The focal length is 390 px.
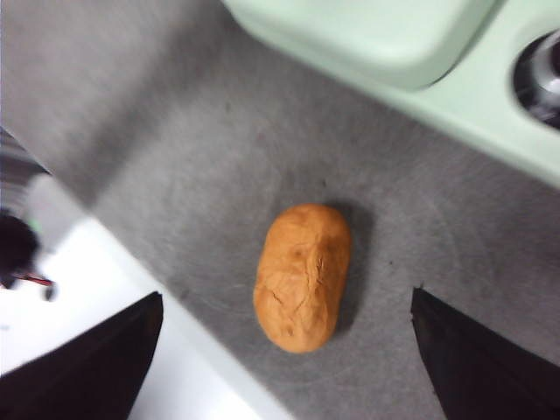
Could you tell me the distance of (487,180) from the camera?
0.796ft

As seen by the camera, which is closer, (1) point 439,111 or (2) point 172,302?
(1) point 439,111

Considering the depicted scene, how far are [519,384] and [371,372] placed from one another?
19.3 centimetres

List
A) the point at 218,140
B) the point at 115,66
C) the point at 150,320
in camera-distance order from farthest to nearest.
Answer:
the point at 115,66, the point at 218,140, the point at 150,320

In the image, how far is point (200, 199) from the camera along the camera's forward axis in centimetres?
32.8

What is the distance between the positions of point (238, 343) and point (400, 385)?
4.61 inches

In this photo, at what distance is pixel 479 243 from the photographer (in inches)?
9.40

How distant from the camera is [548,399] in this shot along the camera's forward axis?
0.068 meters

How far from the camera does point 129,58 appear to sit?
0.390m

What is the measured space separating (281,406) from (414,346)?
10.1 cm

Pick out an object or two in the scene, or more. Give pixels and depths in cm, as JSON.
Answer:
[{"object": "potato", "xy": [303, 276], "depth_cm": 23.2}]

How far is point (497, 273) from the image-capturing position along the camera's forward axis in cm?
23.3

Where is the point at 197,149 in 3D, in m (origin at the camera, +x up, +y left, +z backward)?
(0.051, 0.077, -0.338)

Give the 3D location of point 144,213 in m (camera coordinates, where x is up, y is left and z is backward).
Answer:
(-0.005, 0.126, -0.350)

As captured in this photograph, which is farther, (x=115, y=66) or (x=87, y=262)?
(x=115, y=66)

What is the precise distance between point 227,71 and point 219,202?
0.375 ft

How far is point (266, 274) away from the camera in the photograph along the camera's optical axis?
24.4 centimetres

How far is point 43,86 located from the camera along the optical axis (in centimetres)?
43.8
